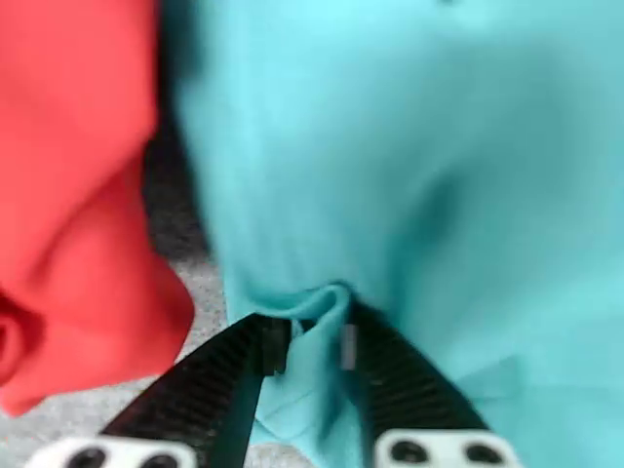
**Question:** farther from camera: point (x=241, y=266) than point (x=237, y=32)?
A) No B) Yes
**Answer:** B)

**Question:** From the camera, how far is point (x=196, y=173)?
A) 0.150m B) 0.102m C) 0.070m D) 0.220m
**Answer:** B)

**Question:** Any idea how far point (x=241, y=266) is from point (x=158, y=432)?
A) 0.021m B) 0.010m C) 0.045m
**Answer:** C)

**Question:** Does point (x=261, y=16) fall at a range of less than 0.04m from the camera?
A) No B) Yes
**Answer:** A)

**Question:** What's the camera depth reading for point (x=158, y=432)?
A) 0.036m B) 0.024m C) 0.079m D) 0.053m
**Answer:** C)

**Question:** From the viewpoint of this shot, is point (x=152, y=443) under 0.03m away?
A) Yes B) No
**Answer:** B)

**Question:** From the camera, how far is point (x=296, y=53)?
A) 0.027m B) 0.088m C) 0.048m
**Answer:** B)

